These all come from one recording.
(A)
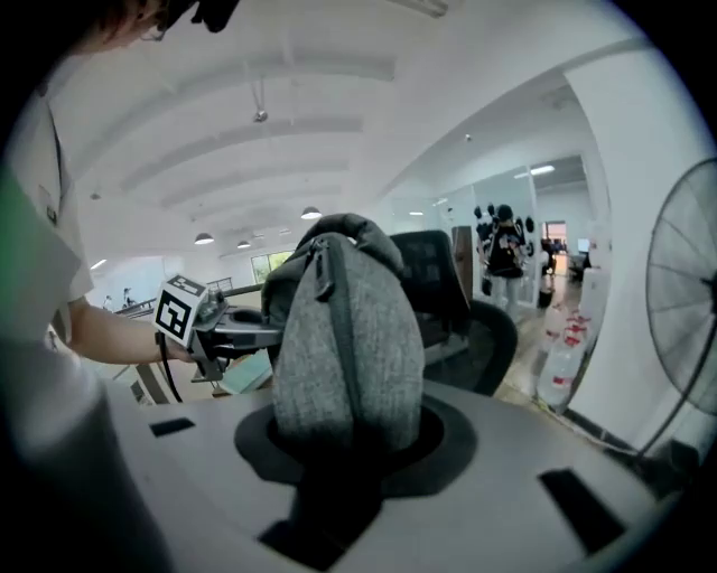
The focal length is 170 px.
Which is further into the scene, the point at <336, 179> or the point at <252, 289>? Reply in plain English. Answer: The point at <336, 179> sits farther back.
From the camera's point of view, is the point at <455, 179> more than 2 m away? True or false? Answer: True.
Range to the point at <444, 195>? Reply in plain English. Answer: Estimated at 3.72 m.
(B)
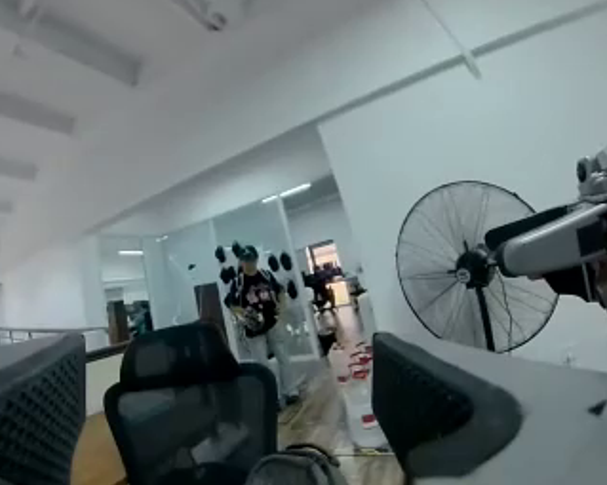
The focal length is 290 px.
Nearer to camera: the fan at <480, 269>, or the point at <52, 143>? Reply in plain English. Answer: The fan at <480, 269>, I think.
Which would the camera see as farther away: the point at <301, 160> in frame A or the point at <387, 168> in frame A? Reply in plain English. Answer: That's the point at <301, 160> in frame A.
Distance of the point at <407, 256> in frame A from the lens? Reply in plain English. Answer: Somewhere near 0.34 m.
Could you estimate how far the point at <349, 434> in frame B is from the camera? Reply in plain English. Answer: 2.02 m.
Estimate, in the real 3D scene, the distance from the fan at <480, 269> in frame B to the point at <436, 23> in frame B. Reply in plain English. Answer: Around 1.52 m, point to point.
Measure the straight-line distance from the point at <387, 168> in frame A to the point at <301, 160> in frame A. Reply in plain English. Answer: Looks like 2.57 m.
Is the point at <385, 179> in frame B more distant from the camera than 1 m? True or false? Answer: True.
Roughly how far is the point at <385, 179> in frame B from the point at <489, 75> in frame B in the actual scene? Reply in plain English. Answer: Roughly 0.93 m in a straight line.
